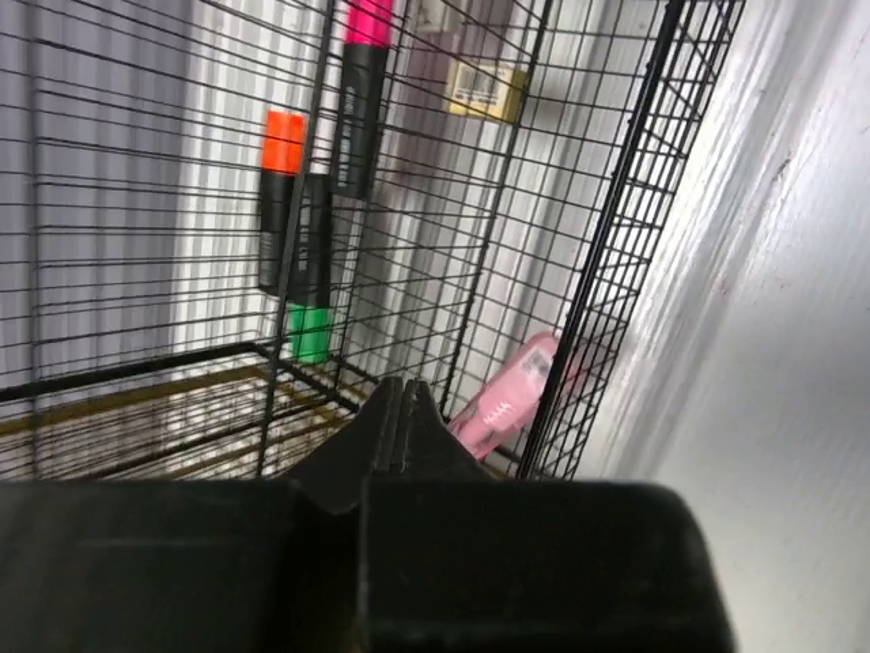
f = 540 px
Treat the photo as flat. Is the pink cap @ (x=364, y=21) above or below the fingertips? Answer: Above.
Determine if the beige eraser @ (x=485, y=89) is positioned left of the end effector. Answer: No.
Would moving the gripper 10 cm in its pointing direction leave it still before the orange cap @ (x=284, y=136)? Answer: Yes.
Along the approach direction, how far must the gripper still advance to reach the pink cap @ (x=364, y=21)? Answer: 19.0 cm.
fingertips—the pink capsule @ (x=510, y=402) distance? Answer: 9.8 cm.
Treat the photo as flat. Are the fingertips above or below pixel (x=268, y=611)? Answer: Above.
